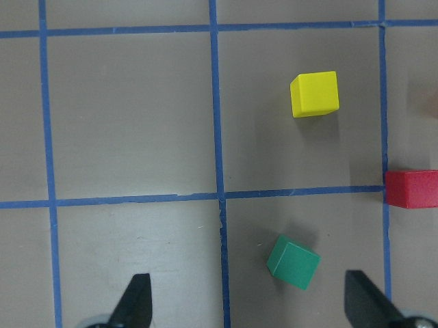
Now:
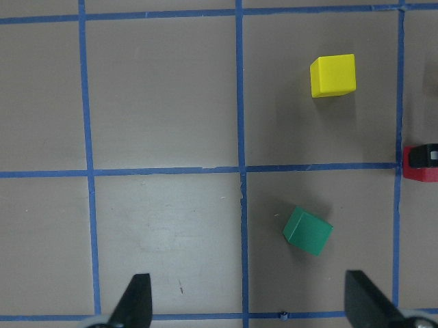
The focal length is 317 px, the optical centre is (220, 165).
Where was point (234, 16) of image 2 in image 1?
[208, 32]
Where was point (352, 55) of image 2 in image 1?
[334, 72]
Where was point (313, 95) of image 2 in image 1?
[294, 115]
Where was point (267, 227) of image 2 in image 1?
[250, 259]
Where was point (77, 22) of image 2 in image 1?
[38, 38]
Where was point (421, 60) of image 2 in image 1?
[404, 78]
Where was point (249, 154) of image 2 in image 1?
[228, 179]
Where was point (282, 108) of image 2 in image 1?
[263, 130]
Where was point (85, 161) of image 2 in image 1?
[46, 190]
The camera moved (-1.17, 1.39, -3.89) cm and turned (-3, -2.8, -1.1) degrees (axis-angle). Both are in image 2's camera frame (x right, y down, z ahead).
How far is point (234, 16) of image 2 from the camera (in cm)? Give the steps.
Match in image 1: (208, 32)
Lens distortion: small
Without the rotation = (208, 32) rotated by (3, 2.8, 1.1) degrees = (226, 12)
Disparity in x = 226 − 234 = -8 px, too small to triangulate
Depth ≈ 48.0 cm
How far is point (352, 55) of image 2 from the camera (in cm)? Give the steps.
Match in image 1: (334, 72)
Lens distortion: small
Without the rotation = (334, 72) rotated by (3, 2.8, 1.1) degrees = (356, 54)
Disparity in x = 356 − 352 = 4 px, too small to triangulate
Depth ≈ 43.4 cm
